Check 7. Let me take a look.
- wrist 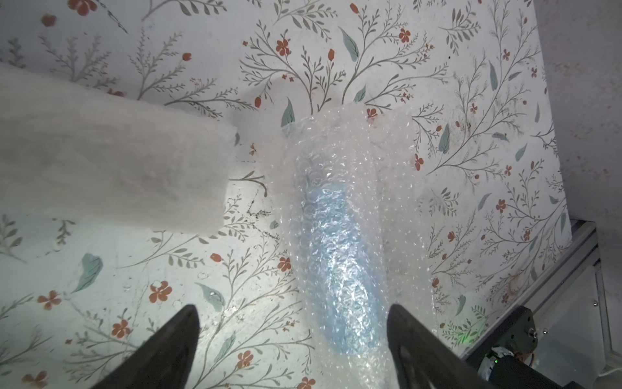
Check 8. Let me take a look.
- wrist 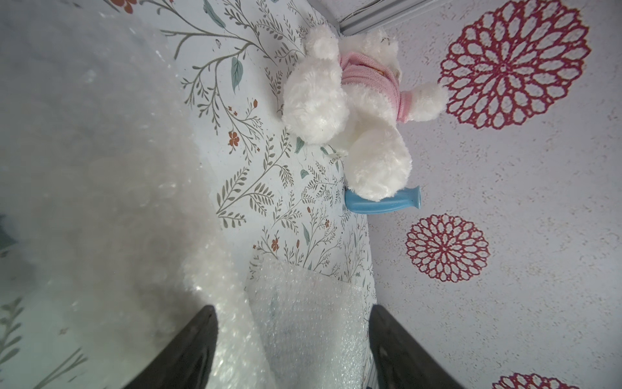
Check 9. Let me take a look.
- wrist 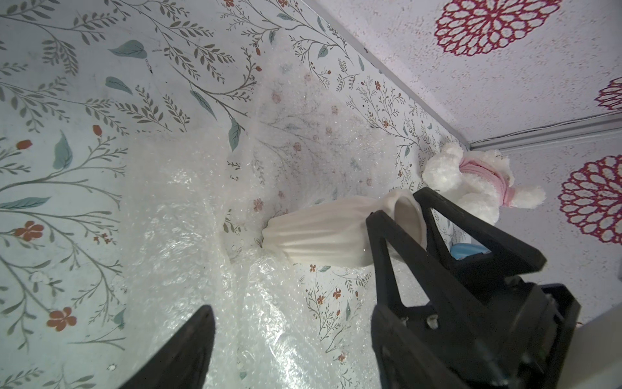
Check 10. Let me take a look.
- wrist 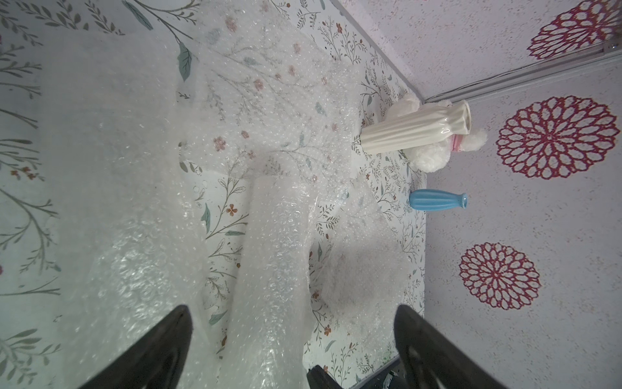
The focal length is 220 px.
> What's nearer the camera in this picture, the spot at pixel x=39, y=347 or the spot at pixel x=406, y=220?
spot at pixel x=39, y=347
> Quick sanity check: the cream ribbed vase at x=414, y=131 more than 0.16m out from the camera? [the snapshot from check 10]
yes
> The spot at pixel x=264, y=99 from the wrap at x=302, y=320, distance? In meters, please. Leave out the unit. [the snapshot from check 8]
0.24
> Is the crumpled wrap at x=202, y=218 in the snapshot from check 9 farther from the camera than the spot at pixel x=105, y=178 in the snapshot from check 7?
yes
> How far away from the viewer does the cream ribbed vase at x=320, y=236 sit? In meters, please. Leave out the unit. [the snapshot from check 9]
0.20
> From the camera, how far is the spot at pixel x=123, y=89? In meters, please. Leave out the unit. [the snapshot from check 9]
0.22
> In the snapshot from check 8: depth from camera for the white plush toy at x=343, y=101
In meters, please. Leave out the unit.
0.23
